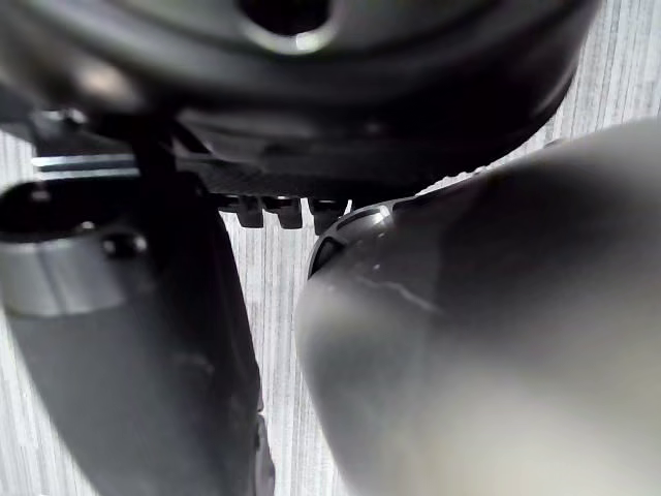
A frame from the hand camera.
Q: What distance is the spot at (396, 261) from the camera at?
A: Around 7.5 centimeters
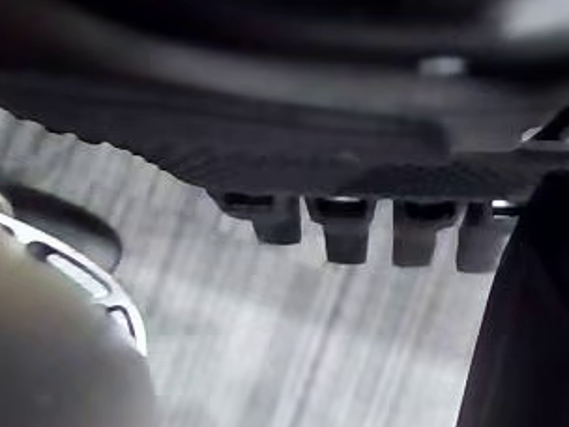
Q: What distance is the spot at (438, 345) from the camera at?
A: Around 65.2 centimeters
